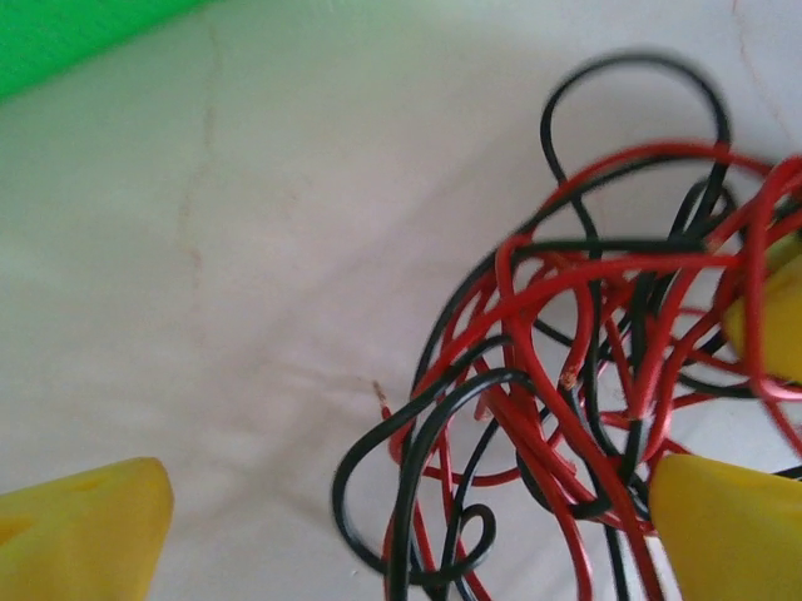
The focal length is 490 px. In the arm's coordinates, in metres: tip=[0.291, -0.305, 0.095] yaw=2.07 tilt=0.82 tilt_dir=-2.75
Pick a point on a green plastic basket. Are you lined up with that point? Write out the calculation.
Green plastic basket: at (45, 34)
Spot straight below the gripper: (386, 484)
Error right in the picture ≈ -0.124 m
Error up in the picture ≈ 0.152 m
Picture right, in the arm's axes = (cos(yaw), sin(yaw)) = (cos(2.07), sin(2.07)) = (-0.479, 0.878)
Picture up, in the arm's axes = (-sin(yaw), cos(yaw)) = (-0.878, -0.479)
Move = error right × picture right + error up × picture up = -0.124 × (-0.479, 0.878) + 0.152 × (-0.878, -0.479) = (-0.074, -0.182) m
Target = tip + move = (0.291, -0.305) + (-0.074, -0.182) = (0.217, -0.487) m
Length of the move = √((-0.074)² + (-0.182)²) = 0.196 m
Lined up (within 0.02 m)? 0.196 ≥ 0.02, so no
